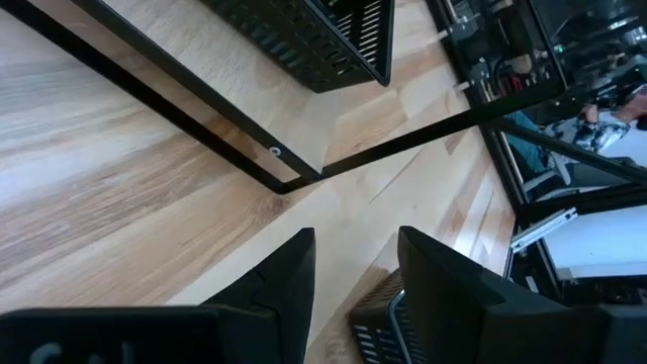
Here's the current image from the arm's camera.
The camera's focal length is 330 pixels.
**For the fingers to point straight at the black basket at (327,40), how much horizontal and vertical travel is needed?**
You'd go 1.0 cm to the left and 7.0 cm up.

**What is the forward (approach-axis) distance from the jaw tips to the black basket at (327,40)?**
Estimated 11.4 cm.

